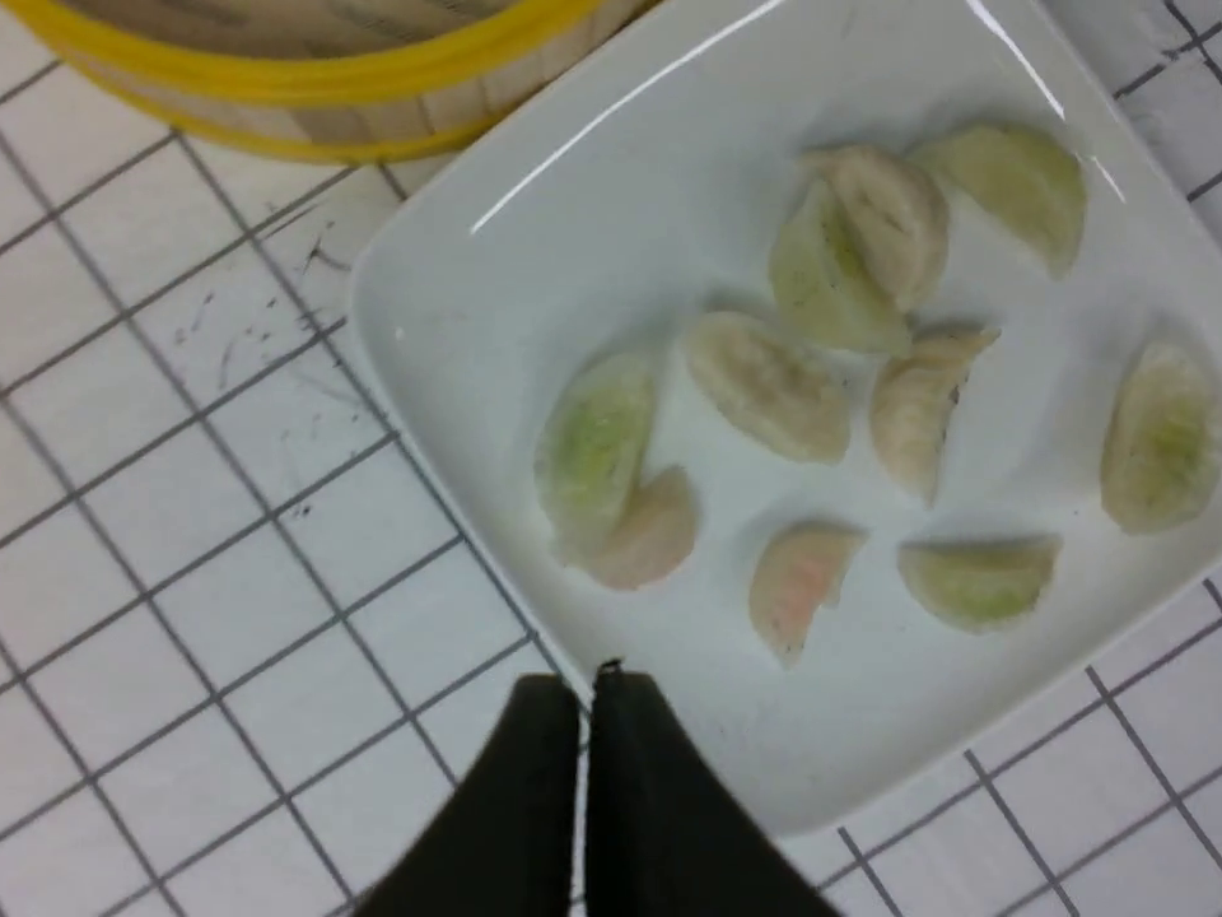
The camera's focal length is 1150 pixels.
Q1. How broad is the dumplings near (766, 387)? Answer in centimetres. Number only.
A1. 3.1

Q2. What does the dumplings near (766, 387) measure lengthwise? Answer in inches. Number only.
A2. 2.3

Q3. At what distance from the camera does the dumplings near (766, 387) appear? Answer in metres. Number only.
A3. 0.346

